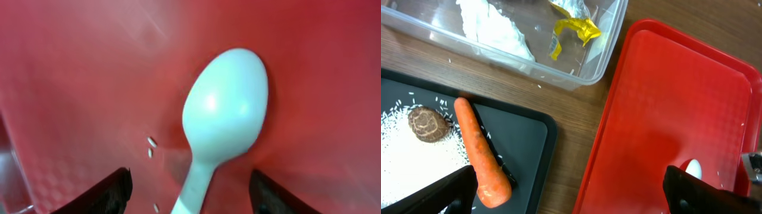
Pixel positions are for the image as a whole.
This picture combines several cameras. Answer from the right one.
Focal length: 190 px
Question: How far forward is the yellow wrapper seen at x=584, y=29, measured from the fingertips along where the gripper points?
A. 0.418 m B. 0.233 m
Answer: B.

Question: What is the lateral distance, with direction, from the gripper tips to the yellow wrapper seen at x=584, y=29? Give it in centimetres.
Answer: right by 1.9 cm

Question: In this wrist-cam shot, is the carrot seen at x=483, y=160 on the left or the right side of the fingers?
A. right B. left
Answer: B.

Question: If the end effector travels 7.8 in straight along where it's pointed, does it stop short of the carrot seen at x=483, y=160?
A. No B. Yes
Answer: A.

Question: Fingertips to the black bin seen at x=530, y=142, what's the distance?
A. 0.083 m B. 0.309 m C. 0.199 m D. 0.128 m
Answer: C.

